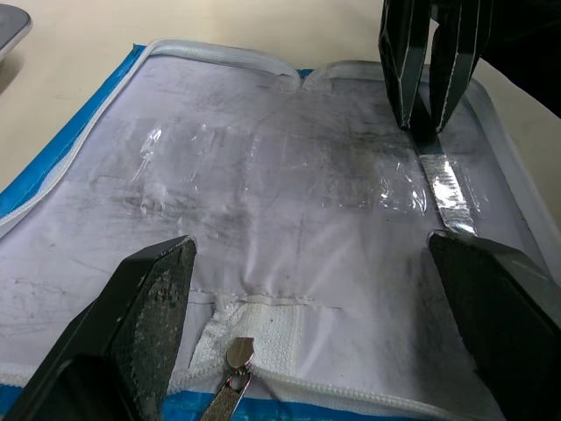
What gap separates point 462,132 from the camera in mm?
143

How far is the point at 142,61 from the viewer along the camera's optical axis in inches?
6.86

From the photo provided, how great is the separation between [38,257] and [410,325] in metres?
0.103

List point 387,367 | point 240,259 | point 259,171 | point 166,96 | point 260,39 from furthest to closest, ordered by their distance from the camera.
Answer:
point 260,39, point 166,96, point 259,171, point 240,259, point 387,367

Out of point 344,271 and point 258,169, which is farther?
point 258,169

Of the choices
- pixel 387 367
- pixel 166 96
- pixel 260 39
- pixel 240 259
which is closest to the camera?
pixel 387 367

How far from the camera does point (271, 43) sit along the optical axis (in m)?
0.214

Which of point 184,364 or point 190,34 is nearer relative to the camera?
point 184,364

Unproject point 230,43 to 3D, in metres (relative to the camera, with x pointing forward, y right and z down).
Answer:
(0.212, -0.031, -0.102)

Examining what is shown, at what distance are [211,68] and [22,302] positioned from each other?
0.434 feet

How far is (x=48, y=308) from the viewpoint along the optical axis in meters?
0.087

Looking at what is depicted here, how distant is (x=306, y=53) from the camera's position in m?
0.203

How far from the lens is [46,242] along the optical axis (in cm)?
10.1

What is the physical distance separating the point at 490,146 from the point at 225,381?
129 millimetres

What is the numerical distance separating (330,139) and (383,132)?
2.3cm

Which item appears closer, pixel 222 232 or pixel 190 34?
pixel 222 232

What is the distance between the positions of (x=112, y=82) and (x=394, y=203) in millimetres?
140

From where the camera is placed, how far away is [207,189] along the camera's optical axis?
11.8 centimetres

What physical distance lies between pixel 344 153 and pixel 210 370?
0.292ft

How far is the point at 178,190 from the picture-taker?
117mm

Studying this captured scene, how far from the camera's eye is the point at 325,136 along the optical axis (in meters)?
0.139

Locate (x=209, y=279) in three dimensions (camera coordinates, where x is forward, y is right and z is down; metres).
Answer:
(0.096, -0.020, 0.019)

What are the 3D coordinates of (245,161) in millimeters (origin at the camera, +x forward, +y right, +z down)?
(127, -13, -18)
